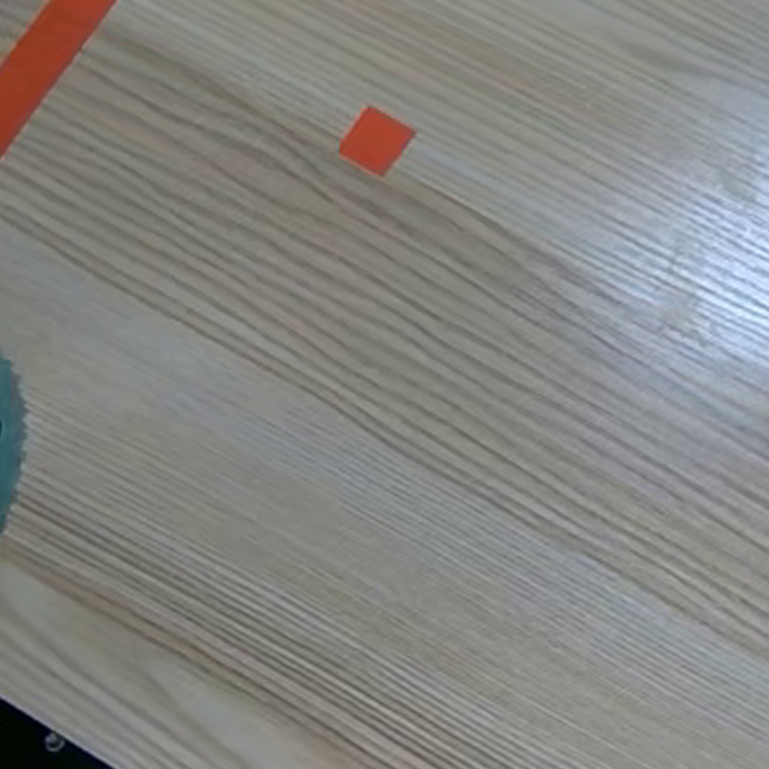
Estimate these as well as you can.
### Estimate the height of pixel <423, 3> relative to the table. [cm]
0.0

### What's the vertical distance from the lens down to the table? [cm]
31.9

